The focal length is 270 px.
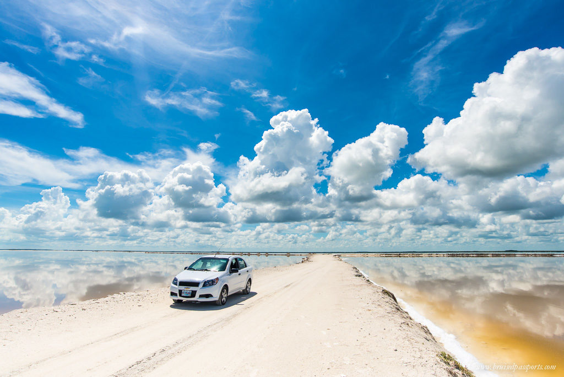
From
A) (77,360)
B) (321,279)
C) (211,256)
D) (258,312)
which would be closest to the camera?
(77,360)

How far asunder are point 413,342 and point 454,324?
248 inches

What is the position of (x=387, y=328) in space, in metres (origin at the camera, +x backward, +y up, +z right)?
(-8.66, -4.48, 3.39)

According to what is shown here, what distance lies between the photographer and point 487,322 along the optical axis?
1213 cm

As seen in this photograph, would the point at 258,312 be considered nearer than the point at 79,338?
No

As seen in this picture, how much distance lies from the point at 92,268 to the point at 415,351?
1687 inches

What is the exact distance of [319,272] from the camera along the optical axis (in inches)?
1245

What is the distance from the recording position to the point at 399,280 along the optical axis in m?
28.2

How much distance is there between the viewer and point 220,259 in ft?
46.1

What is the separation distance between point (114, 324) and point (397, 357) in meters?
8.81

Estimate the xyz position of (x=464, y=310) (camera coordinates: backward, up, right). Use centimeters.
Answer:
(-1442, -649, 976)

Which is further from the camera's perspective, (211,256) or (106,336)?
(211,256)

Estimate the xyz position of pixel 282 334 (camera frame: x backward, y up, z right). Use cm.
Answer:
(-802, -433, 2)

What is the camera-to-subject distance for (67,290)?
18.6 metres

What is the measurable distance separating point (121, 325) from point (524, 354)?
1307cm

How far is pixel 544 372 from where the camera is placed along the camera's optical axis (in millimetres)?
7395

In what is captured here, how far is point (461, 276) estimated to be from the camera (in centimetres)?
3019

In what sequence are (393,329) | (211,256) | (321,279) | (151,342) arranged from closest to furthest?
(151,342), (393,329), (211,256), (321,279)

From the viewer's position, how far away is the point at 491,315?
43.5ft

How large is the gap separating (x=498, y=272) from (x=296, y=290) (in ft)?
114

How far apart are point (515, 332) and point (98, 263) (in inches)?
2299

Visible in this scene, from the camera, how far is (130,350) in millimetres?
6566
